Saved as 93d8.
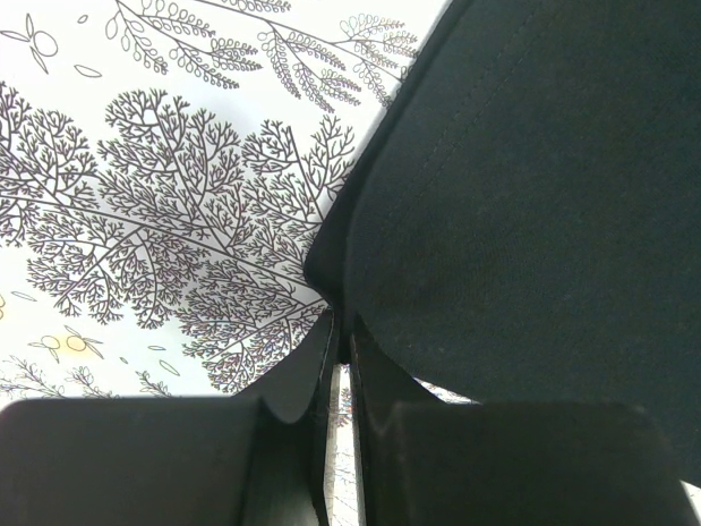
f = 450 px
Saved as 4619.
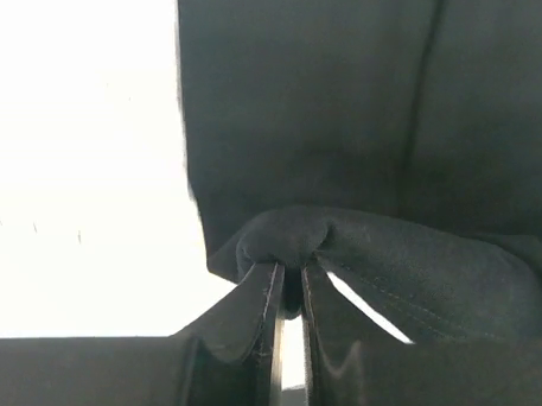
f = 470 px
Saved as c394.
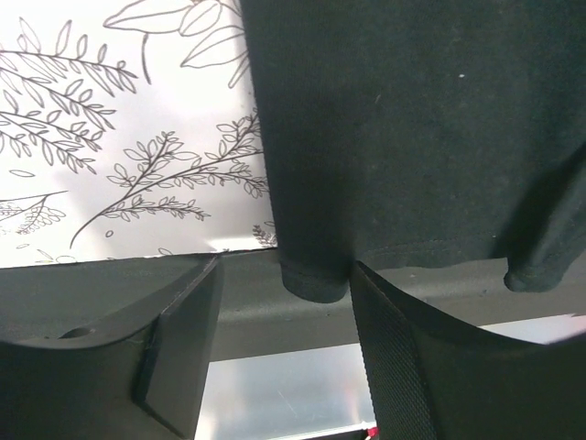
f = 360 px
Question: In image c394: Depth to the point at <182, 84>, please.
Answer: ~89 millimetres

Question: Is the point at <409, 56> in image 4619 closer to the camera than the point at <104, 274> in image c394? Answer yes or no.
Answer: No

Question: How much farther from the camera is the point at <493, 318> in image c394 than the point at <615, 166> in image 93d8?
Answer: 135 millimetres

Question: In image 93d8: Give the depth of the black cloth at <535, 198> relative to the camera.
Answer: ~129 millimetres

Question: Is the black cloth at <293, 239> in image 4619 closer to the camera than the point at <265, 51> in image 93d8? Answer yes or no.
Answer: No

